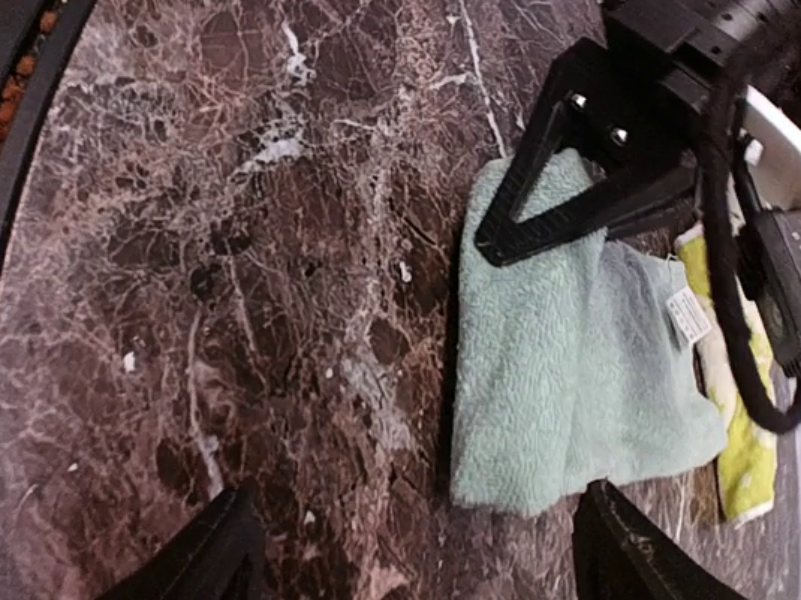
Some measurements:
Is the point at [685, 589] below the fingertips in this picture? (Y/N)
Y.
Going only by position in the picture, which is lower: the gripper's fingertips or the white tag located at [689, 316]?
The gripper's fingertips.
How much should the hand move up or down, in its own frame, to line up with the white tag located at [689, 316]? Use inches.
2.7 in down.
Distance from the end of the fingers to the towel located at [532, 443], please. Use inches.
Roughly 3.0 in.
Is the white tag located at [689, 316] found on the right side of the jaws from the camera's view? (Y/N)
Y.
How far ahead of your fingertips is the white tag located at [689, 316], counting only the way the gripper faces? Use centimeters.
Roughly 17.5 cm.
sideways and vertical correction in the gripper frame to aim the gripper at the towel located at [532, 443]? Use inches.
1.5 in right; 1.6 in down.
